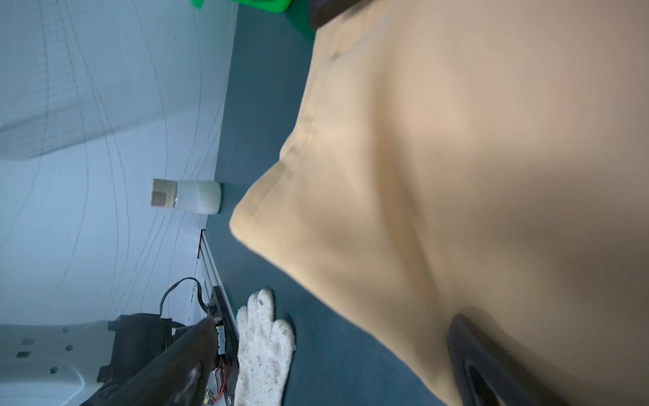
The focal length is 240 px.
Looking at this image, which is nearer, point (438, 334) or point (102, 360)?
point (438, 334)

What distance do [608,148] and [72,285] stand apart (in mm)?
771

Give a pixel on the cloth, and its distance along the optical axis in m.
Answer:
(460, 174), 0.089 m

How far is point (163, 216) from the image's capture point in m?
0.559

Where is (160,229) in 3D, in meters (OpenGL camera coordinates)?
(-0.380, -0.057, -0.564)

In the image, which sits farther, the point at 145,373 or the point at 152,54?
the point at 152,54

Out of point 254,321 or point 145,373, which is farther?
point 254,321

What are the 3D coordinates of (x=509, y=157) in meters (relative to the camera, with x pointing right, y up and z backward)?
(0.061, 0.014, -0.076)

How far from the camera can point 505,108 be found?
0.075m

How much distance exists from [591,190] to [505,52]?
0.151 ft

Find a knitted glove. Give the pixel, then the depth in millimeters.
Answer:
(263,355), 252 millimeters

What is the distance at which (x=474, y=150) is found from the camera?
8.4 centimetres

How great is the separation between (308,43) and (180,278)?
613 millimetres

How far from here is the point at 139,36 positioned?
0.454 meters

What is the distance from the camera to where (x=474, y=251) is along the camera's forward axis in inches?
3.51

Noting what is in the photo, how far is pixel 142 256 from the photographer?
0.563 meters

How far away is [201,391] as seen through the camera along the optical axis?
88mm

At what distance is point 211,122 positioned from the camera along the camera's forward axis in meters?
0.550

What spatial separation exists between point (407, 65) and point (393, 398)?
160 mm
